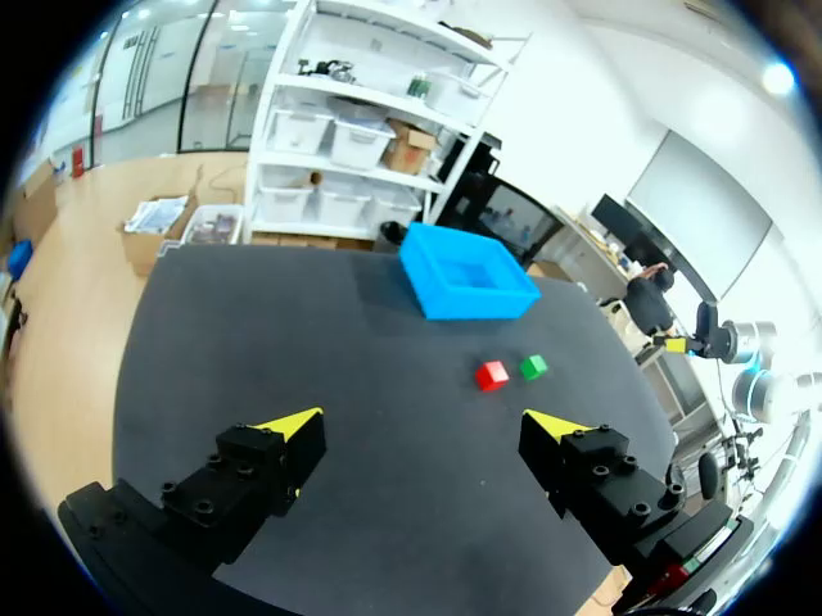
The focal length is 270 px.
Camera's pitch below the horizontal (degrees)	41 deg
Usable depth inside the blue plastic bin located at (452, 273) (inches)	2.7 inches
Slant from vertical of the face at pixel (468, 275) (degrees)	88 deg
